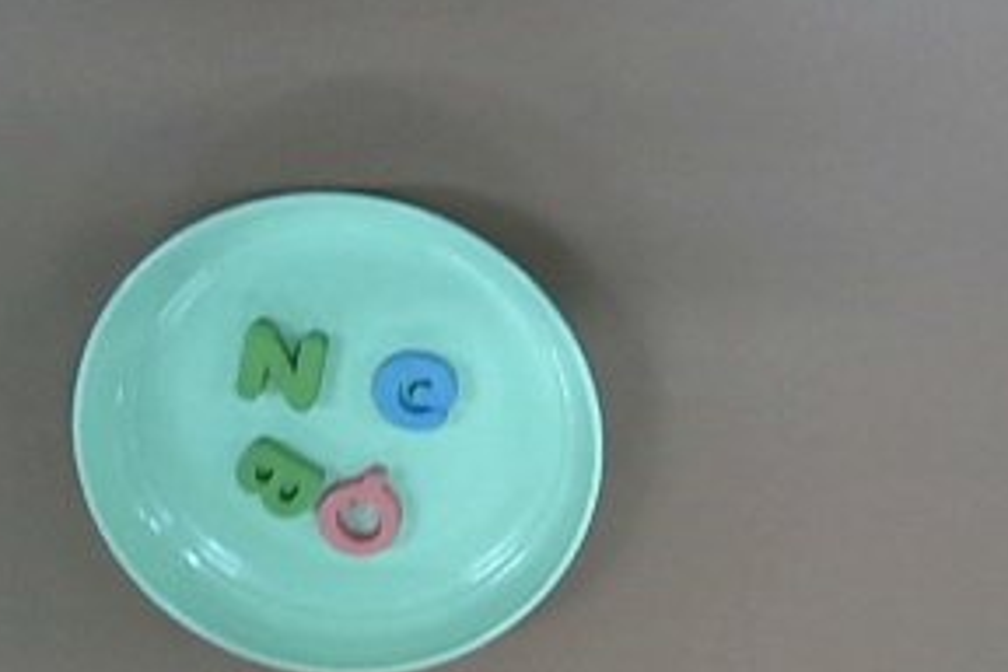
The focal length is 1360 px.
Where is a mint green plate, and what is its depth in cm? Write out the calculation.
Position in the image: (232, 432)
Edges: (75, 435), (600, 435)
Apparent size = 600 - 75 = 525 px
Physical size ≈ 19.6 cm
Depth = focal length * physical size / apparent size = 1360 * 19.6 / 525 = 50.8 cm
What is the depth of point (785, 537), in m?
0.553
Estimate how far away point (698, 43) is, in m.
0.496
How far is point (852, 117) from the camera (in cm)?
50.5
